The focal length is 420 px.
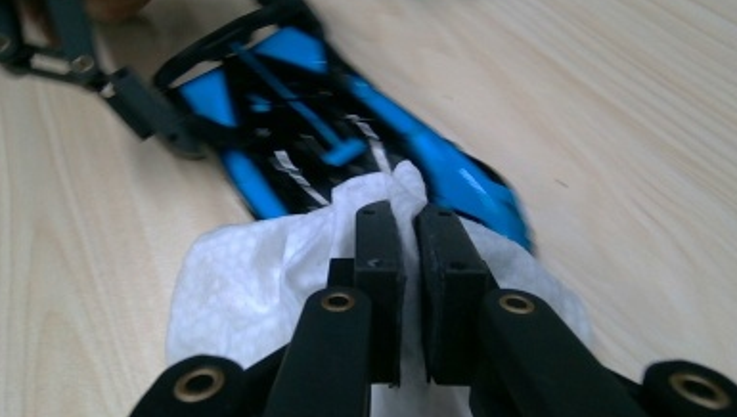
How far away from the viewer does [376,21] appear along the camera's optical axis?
0.691 feet

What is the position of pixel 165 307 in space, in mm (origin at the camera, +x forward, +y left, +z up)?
(140, 69, -34)

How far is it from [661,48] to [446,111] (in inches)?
3.89

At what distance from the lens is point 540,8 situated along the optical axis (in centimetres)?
20.3

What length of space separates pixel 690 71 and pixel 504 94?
2.98 inches

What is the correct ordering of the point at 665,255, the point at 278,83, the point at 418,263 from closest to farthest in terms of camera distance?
1. the point at 418,263
2. the point at 665,255
3. the point at 278,83

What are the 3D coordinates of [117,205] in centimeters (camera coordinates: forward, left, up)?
(16.6, 10.1, 0.1)

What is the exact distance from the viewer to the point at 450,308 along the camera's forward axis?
0.072 meters

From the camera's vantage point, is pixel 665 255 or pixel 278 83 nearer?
pixel 665 255

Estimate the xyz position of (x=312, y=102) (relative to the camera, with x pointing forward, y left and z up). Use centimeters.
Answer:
(15.1, 2.0, 3.9)

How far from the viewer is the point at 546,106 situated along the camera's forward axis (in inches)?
6.69

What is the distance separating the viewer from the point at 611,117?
0.537 feet

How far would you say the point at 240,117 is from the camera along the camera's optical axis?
0.490 ft

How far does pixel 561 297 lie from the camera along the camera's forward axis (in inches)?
3.88

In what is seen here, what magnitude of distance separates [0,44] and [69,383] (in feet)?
0.367

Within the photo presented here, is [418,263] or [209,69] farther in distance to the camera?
[209,69]

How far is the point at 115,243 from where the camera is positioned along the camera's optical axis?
15.6 centimetres

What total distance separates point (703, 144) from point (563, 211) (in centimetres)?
6.1

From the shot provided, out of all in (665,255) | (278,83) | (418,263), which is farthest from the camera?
(278,83)

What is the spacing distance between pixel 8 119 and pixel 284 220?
0.190 m

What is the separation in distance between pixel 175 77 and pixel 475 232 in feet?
0.426

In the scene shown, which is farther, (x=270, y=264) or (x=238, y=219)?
(x=238, y=219)

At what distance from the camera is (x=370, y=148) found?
137mm
